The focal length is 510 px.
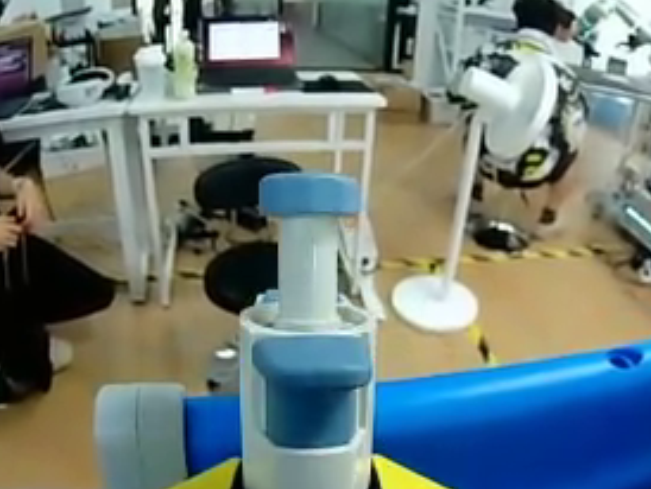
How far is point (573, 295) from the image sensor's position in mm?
1990

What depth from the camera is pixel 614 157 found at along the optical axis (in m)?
3.699

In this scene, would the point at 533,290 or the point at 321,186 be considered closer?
the point at 321,186

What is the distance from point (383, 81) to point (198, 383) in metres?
4.014

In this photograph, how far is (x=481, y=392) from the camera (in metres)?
0.128

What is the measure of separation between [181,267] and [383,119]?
8.253ft

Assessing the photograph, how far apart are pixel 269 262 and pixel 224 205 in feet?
0.674

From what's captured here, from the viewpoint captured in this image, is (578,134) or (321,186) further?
(578,134)

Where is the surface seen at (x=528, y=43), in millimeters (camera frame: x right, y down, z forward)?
(814, -808, 1792)

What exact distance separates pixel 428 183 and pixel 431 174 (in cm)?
16.2

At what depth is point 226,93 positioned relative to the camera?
1.524 m

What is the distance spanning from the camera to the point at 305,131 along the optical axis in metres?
3.373

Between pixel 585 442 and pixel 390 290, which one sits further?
pixel 390 290

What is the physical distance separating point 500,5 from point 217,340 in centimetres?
401.8

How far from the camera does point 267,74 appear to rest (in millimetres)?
1689

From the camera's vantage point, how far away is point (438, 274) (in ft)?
6.868

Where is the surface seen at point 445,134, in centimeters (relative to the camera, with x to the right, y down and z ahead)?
(91.0, -84.0, 369.2)

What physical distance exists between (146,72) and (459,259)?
1.502m

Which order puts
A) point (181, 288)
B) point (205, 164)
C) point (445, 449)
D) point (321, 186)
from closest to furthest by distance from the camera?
1. point (321, 186)
2. point (445, 449)
3. point (181, 288)
4. point (205, 164)

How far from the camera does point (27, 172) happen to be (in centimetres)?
275.5

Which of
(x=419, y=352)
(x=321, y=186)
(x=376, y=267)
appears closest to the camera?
(x=321, y=186)

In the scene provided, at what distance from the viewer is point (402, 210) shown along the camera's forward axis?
2.602 meters

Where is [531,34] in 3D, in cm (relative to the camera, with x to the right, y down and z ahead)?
(83.3, -85.6, 179.8)
